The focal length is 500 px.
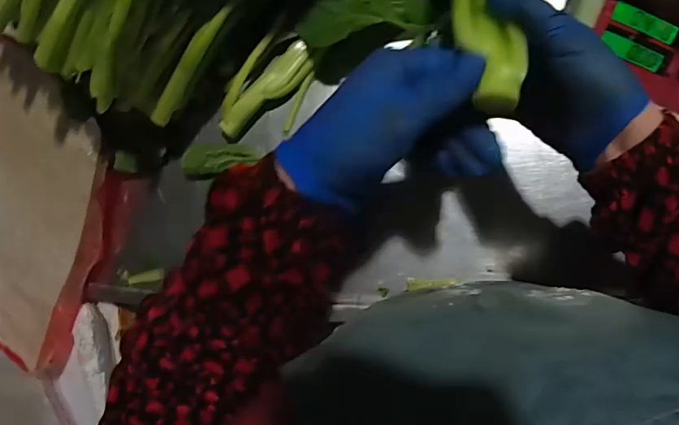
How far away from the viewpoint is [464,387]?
220mm

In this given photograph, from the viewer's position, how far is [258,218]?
27.5 cm

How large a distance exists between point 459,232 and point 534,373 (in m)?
0.260

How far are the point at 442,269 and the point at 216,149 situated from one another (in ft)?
0.817

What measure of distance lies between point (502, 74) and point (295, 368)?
7.51 inches

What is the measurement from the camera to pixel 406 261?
1.575 feet

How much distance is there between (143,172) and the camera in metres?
0.521

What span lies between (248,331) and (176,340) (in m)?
0.051

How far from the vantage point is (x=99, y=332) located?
21.13 inches

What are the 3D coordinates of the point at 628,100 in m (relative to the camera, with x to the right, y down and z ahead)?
(0.153, -0.060, 0.230)

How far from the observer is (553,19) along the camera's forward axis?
23.1cm

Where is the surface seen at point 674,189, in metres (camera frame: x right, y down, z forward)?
(0.178, -0.010, 0.225)

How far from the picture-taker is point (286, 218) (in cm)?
27.5

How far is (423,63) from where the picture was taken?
26.2 cm

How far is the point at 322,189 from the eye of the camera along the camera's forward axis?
0.268 m

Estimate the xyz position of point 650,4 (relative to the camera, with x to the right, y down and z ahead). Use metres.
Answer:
(0.268, -0.188, 0.353)
